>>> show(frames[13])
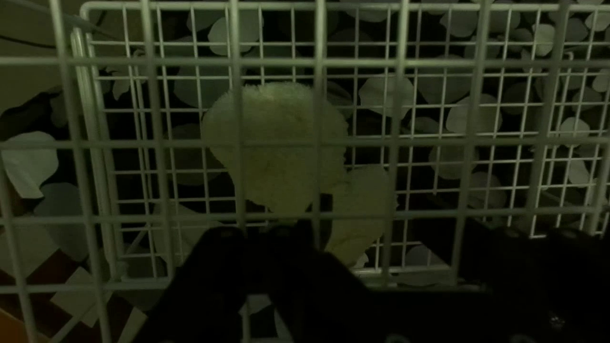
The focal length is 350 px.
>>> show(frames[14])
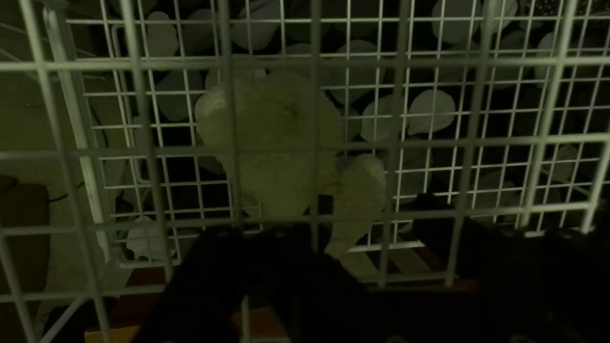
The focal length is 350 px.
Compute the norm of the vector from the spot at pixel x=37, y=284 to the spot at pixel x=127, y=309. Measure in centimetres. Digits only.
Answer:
114.5
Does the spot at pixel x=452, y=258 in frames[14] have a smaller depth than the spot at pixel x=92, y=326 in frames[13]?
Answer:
yes
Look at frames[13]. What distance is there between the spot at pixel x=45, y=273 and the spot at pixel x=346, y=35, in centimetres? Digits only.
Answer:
51.2
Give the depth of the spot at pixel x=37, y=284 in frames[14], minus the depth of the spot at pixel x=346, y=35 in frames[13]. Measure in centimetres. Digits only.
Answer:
86.8
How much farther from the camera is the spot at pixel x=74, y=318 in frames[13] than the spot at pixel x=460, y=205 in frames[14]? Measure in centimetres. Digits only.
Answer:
28.0
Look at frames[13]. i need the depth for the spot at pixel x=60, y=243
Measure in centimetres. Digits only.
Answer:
49.5
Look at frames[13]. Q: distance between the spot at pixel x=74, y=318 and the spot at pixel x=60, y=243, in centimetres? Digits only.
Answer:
12.5
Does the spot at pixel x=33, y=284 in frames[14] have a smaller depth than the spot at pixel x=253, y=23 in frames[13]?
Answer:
no
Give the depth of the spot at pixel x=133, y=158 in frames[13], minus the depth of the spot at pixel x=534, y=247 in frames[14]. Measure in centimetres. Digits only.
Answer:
35.0
